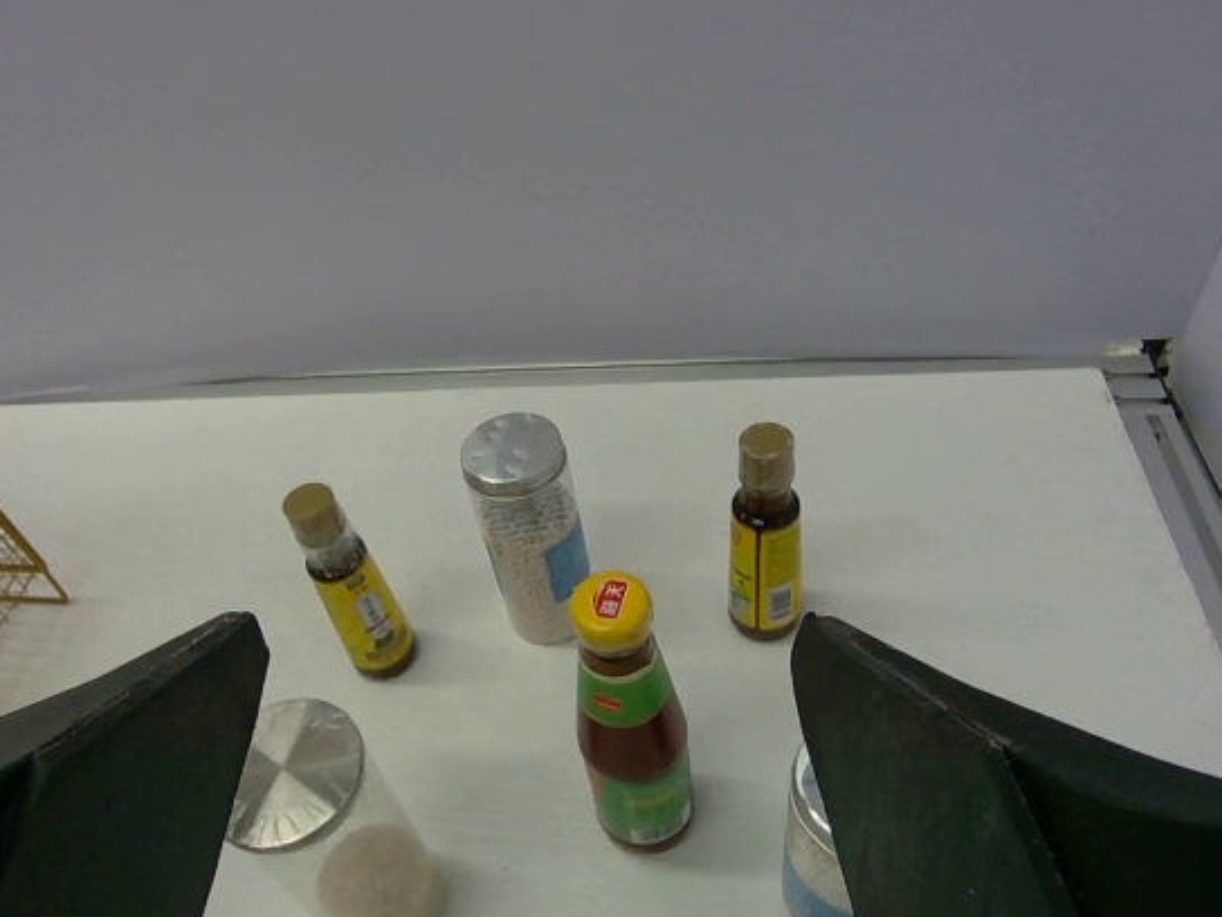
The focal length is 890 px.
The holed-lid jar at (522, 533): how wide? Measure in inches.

2.2 in

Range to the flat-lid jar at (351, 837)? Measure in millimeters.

367 mm

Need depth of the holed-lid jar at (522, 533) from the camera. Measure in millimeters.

495 mm

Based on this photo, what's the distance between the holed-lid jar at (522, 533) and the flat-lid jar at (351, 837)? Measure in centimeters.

19.1 cm

